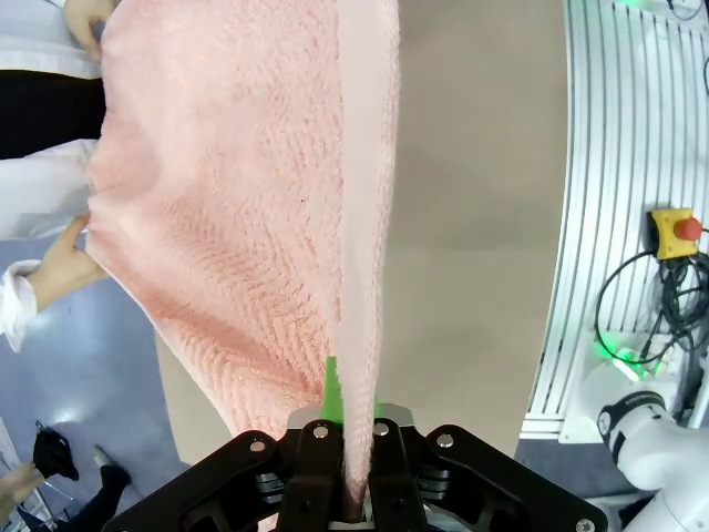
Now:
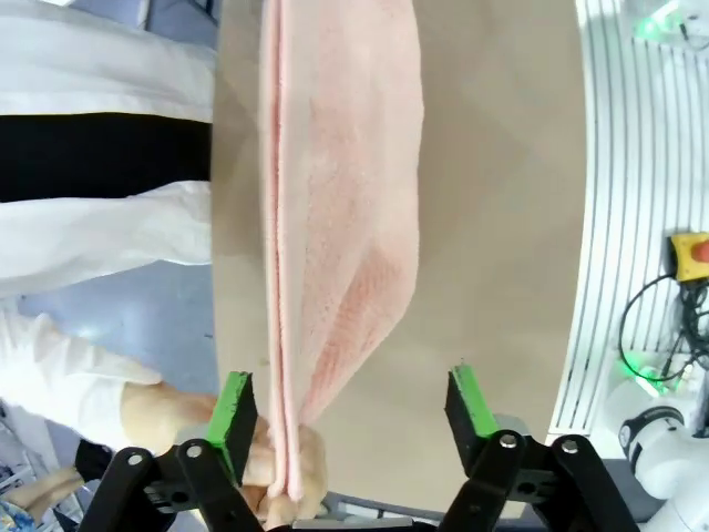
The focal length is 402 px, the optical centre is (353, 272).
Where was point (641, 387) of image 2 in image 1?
[620, 370]
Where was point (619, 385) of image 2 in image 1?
[596, 367]
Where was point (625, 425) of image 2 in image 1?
[604, 411]
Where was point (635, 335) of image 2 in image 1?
[612, 315]
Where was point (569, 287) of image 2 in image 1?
[548, 265]
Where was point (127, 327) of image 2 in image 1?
[75, 313]
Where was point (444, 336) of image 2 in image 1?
[407, 320]
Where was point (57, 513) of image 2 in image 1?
[21, 512]
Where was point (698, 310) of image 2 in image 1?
[678, 289]
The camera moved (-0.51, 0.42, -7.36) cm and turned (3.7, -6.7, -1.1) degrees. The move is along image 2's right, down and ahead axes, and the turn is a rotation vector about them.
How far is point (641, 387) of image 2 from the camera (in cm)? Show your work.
Match in image 1: (620, 370)
Lens distortion: too large to triangulate
Estimated depth ≈ 57.8 cm
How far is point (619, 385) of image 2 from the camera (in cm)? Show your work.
Match in image 1: (596, 367)
Lens distortion: too large to triangulate
Estimated depth ≈ 63.0 cm
